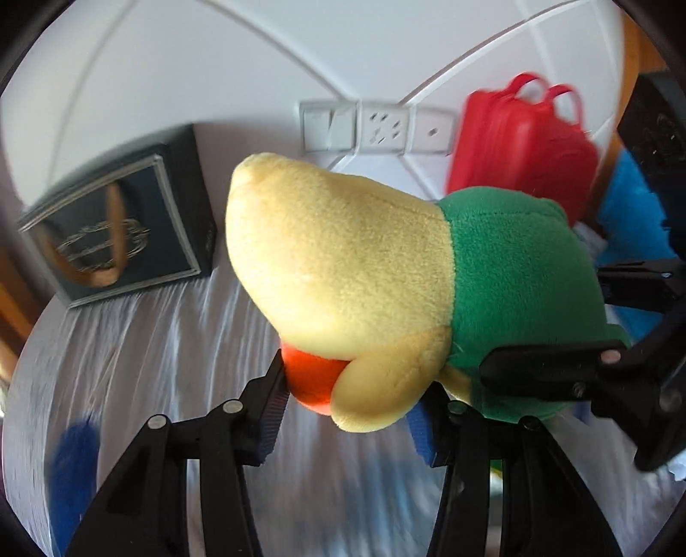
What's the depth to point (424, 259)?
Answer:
2.6 in
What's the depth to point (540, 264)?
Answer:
2.4 in
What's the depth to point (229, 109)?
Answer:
9.5 in
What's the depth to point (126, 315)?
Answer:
8.2 in
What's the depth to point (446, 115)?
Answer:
12.2 in
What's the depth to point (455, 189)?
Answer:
13.7 in
